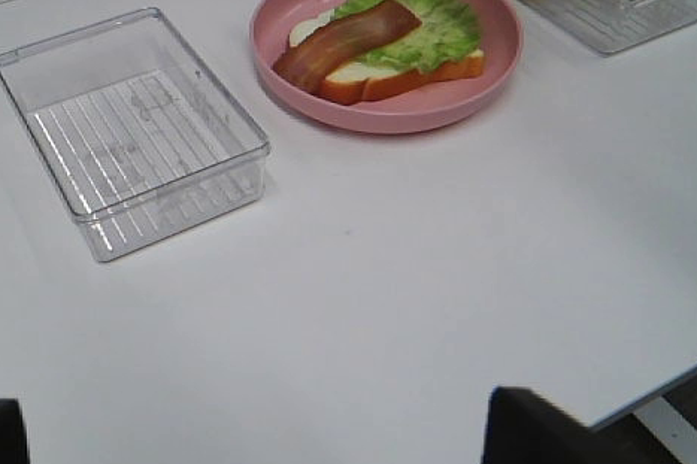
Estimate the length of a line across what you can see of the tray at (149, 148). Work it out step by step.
Actual size ~ 13.6 cm
Edges: (48, 169), (216, 81)
Apparent size = sqrt((216 - 48)**2 + (169 - 81)**2) = 190 px
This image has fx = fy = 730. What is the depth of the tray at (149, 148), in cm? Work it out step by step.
Distance = focal length * actual size / apparent size = 730 * 13.6 / 190 = 52.3 cm
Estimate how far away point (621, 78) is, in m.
0.572
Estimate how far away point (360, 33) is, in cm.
56.6
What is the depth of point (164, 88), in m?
0.585
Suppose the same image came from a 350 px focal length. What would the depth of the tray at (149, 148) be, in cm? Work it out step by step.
Distance = focal length * actual size / apparent size = 350 * 13.6 / 190 = 25.1 cm
